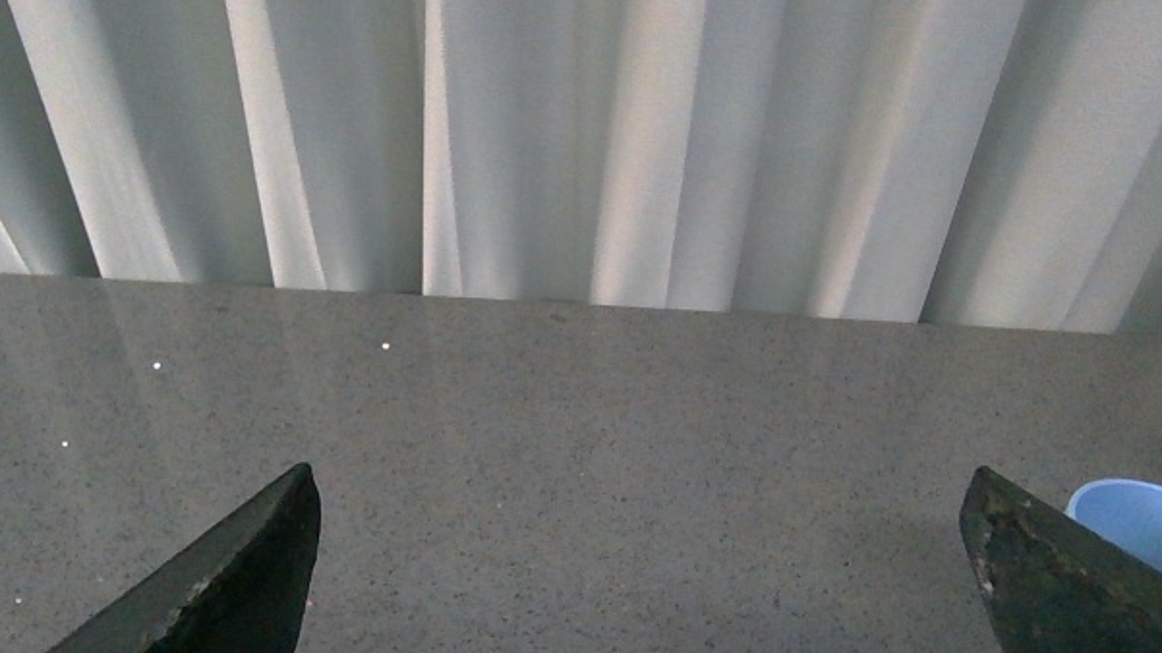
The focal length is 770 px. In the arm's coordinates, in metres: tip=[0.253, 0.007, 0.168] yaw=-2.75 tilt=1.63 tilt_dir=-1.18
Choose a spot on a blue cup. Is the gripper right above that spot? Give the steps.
Blue cup: at (1135, 514)
Spot straight below the gripper: below the picture
Error right in the picture ≈ 0.262 m
Error up in the picture ≈ 0.197 m
Picture right, in the arm's axes = (cos(yaw), sin(yaw)) = (cos(-2.75), sin(-2.75)) = (-0.924, -0.382)
Picture up, in the arm's axes = (-sin(yaw), cos(yaw)) = (0.382, -0.924)
Move = error right · picture right + error up · picture up = 0.262 · (-0.924, -0.382) + 0.197 · (0.382, -0.924) = (-0.167, -0.282) m
Goal = tip + move = (0.253, 0.007) + (-0.167, -0.282) = (0.086, -0.275) m
Distance to move = √((-0.167)² + (-0.282)²) = 0.328 m
Lined up (within 0.02 m)? 0.328 ≥ 0.02, so no
